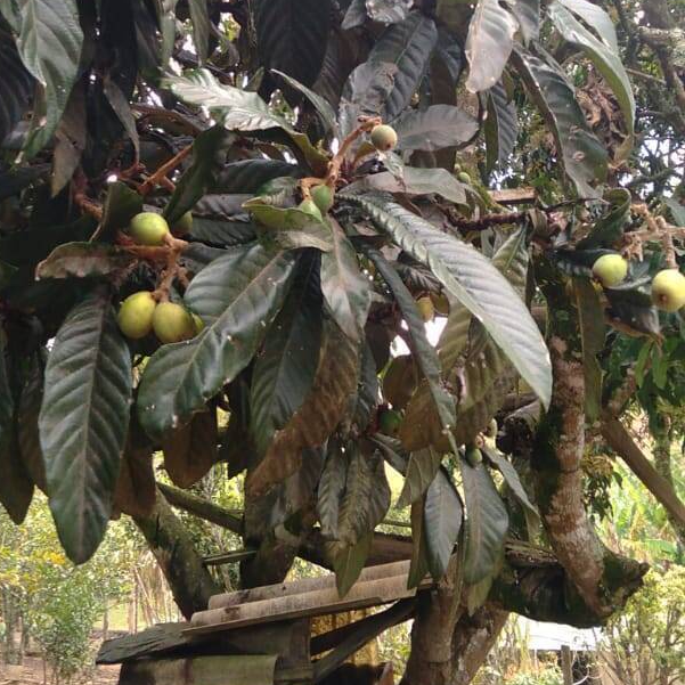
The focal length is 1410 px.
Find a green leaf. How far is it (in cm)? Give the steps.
Position in the image: (86, 421)
Edge pixels: (76, 564), (94, 293)
Size in the image = sqrt((94 - 76)**2 + (564 - 293)**2) = 272 px
Actual size ~ 24.6 cm
Distance = focal length * actual size / size in the image = 1410 * 24.6 / 272 = 127.5 cm
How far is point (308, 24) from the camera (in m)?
1.422
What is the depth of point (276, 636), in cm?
215.6
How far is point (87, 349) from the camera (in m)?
1.300
